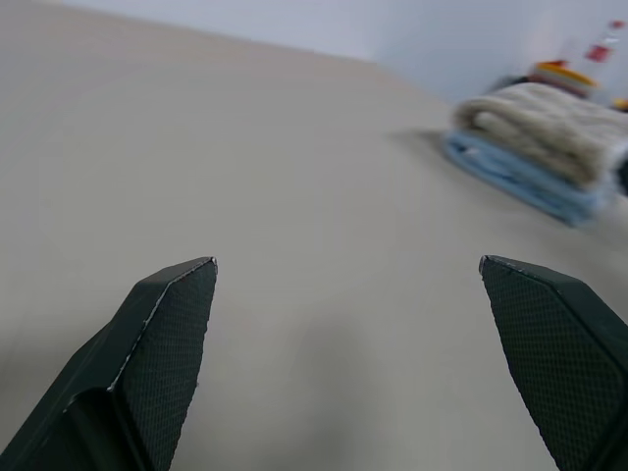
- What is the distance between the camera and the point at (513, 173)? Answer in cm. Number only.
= 37.8
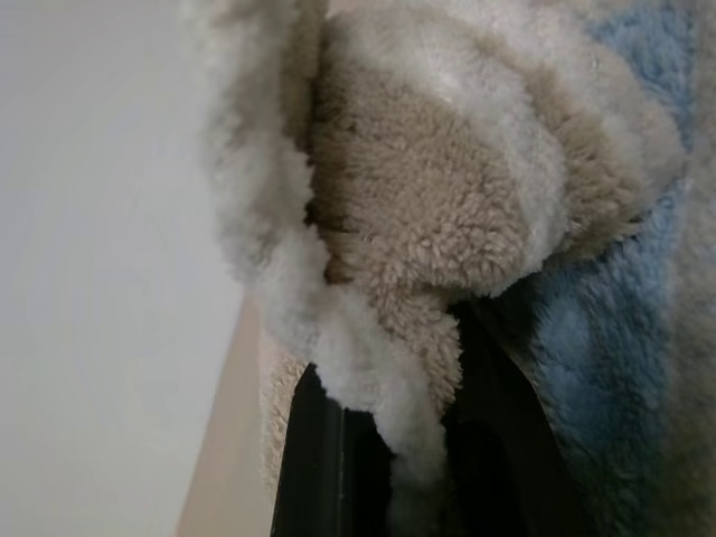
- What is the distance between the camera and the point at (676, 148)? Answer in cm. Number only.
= 7.0
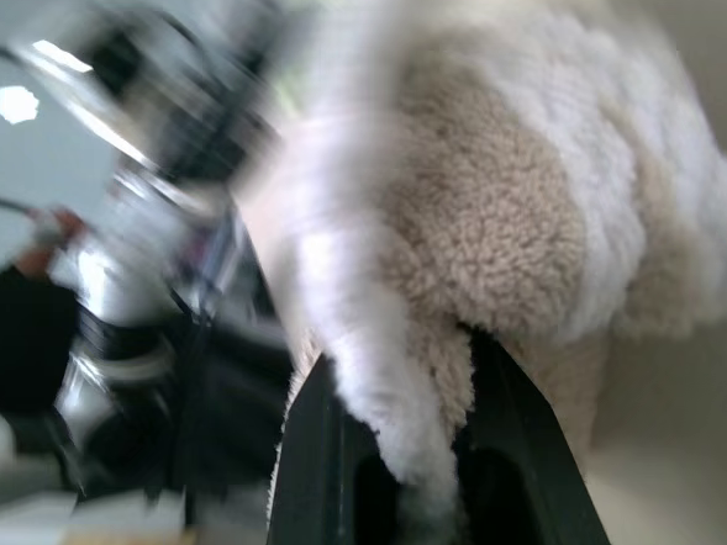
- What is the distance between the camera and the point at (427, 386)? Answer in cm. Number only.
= 6.1
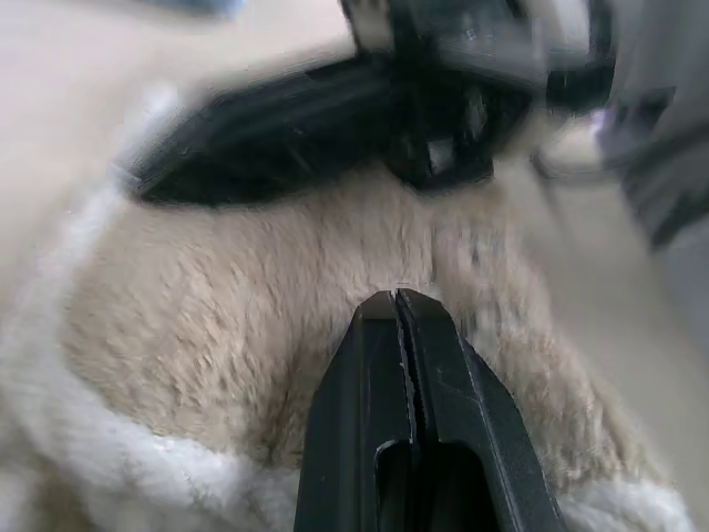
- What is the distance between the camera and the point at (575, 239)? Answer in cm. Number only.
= 17.4
